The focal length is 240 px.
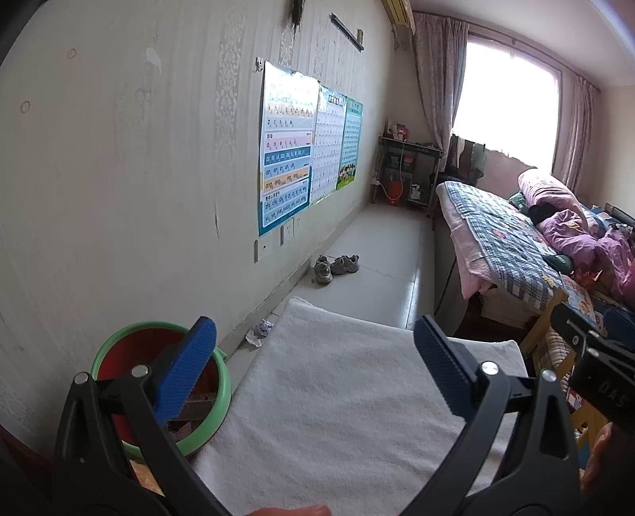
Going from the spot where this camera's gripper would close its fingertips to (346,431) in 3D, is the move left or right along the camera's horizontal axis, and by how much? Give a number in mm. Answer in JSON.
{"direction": "right", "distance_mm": 41}

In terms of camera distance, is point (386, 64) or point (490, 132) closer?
point (386, 64)

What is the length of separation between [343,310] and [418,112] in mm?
2394

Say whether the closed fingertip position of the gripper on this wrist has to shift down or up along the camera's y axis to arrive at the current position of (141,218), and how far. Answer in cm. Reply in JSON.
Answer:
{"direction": "up", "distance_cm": 9.8}

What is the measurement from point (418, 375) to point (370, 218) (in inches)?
73.35

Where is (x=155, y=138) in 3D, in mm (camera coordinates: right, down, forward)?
(-314, -218, 363)

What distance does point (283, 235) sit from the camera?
0.990m

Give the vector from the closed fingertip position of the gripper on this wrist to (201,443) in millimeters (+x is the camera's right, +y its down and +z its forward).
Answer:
(-139, 198, 67)

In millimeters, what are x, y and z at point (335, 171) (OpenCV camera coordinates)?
(107, -450, 1348)

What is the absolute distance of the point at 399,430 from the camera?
0.261 meters

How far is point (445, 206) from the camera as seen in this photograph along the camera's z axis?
4.806ft

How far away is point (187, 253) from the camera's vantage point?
1.790 feet

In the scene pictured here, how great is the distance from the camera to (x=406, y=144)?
2.359 metres

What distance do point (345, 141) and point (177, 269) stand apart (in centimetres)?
121.7

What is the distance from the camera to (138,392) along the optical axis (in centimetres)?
5.2

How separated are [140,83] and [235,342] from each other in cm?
86.1

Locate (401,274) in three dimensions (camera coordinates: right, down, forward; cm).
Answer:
(51.1, 14.4, 140.3)

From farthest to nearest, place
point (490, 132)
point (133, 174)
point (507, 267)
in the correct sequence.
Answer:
point (490, 132) > point (507, 267) > point (133, 174)

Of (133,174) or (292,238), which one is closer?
(133,174)

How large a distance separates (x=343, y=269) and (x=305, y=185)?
20.67 inches

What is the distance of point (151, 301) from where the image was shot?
1.509 ft

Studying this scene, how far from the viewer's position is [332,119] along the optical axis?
1.095m

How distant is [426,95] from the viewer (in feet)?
6.818

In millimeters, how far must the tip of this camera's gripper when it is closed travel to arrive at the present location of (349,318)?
350

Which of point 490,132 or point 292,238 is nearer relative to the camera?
point 292,238

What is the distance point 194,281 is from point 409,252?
4.756 feet

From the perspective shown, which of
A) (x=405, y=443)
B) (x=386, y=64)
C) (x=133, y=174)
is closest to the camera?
(x=405, y=443)
